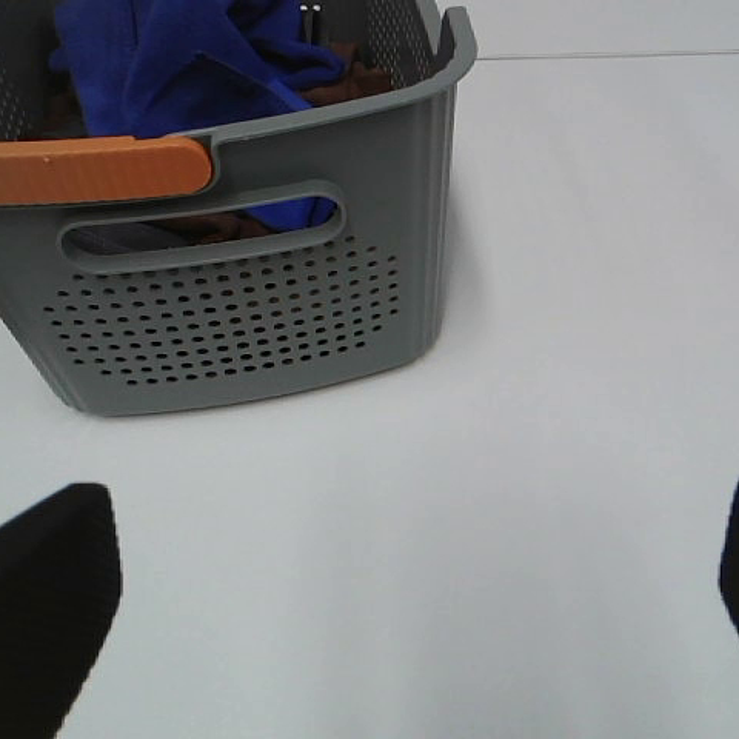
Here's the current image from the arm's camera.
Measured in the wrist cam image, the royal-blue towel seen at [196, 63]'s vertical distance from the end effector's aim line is sixty-two millimetres up.
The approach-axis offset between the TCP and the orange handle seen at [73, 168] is one hundred ninety-three millimetres.
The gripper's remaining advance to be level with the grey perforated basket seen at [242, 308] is two hundred fifty-five millimetres.
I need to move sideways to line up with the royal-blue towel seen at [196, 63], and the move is one hundred thirty millimetres to the left.
